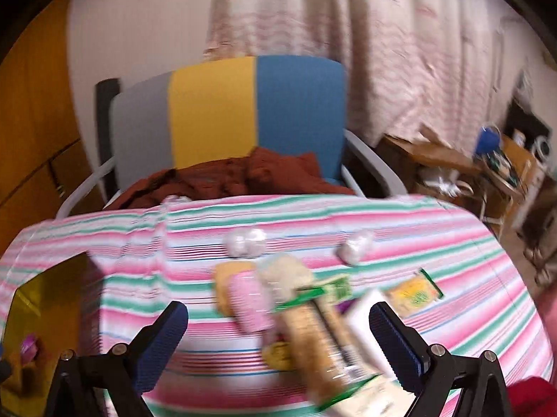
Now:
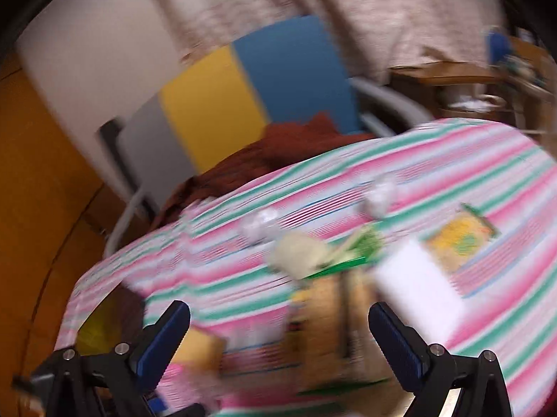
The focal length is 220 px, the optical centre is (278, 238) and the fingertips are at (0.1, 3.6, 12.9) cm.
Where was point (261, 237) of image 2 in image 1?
[245, 253]
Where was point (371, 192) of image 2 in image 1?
[349, 241]
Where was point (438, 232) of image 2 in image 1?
[398, 285]
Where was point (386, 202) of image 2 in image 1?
[360, 253]
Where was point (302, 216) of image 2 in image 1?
[285, 244]
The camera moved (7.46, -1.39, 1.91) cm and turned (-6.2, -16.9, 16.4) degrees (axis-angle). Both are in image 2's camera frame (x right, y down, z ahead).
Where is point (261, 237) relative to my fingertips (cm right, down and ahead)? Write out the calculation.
Match in image 1: (245, 253)
Lens distortion: small
Corrected for the turn = (245, 253) rotated by (6.2, 16.9, -16.4) degrees = (312, 229)
Parallax in x = 312 - 261 = 51 px
Pixels from centre = 312 - 278 = 34 px
Depth = (focal length · move right - pixels from centre · move ahead) / parallax = (220 · 7.46 - 34 · 1.91) / 51 = (1641.2 - 64.94) / 51 = 1576.26 / 51 = 30.9 cm
Right of the camera = (x - centre x) · depth / focal length = (261 - 278) · 30.9 / 220 = -2.4 cm
Down from the camera = (y - centre y) · depth / focal length = (237 - 238) · 30.9 / 220 = -0.1 cm
From the fingertips = (right, down, depth) - fingertips = (-2.4, -0.1, 30.9) - (0.1, 3.6, 12.9) = (-2.5, -3.7, 18.0) cm
If I closed now, would that point be between the fingertips? no
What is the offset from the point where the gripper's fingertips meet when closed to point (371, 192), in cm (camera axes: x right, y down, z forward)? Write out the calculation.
Match in image 1: (349, 241)
Lens distortion: small
Corrected for the turn = (349, 241) rotated by (6.2, 16.9, -16.4) degrees = (425, 182)
Parallax in x = 425 - 371 = 54 px
Pixels from centre = 425 - 278 = 147 px
Depth = (focal length · move right - pixels from centre · move ahead) / parallax = (220 · 7.46 - 147 · 1.91) / 54 = (1641.2 - 280.77) / 54 = 1360.43 / 54 = 25.2 cm
Right of the camera ≈ 11.6 cm
Down from the camera ≈ -5.8 cm
From the fingertips = (right, down, depth) - fingertips = (11.6, -5.8, 25.2) - (0.1, 3.6, 12.9) = (11.5, -9.4, 12.3) cm
If I closed now, would that point be between the fingertips? no
